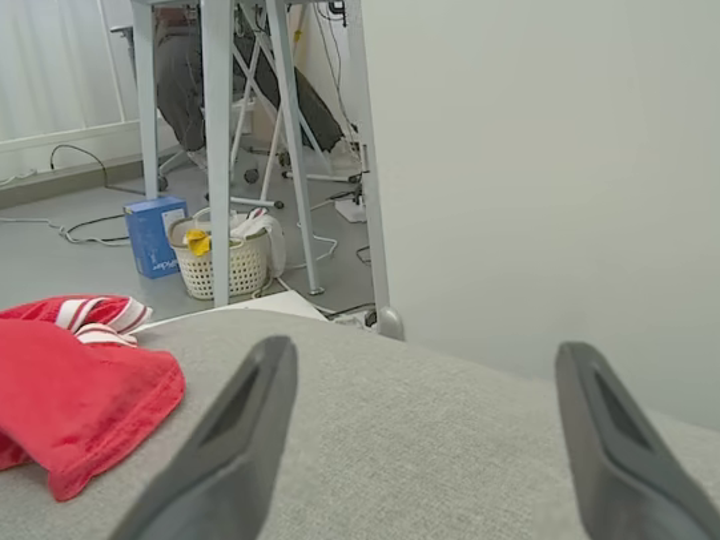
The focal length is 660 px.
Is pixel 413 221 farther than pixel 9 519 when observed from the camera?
Yes

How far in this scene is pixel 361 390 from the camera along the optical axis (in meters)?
0.399

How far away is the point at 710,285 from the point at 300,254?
4.181ft

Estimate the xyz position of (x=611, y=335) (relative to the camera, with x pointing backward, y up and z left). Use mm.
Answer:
(-575, -59, -227)

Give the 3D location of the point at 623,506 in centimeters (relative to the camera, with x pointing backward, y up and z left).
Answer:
(-7.7, -2.9, -3.2)

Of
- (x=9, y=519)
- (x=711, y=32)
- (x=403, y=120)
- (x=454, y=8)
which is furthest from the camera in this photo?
(x=403, y=120)

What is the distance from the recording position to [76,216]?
2.399 meters

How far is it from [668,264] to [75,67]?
2782 millimetres

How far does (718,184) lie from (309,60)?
85.68 inches

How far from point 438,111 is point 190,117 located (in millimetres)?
1932

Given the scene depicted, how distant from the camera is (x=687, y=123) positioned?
0.476m

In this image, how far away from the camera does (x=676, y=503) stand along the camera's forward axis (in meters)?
0.072

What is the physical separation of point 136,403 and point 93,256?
1700 mm

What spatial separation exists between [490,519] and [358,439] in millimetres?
92

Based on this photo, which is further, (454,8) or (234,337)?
(454,8)

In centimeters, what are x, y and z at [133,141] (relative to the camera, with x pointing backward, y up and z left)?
(-294.7, 55.9, 98.3)

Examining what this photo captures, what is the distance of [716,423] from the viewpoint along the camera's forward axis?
0.521 m

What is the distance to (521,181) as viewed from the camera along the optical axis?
0.600 m

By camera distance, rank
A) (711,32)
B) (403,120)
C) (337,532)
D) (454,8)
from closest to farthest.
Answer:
(337,532)
(711,32)
(454,8)
(403,120)

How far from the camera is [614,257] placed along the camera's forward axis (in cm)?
55.1

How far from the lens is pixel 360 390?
0.400 metres

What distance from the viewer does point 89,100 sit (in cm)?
283.1
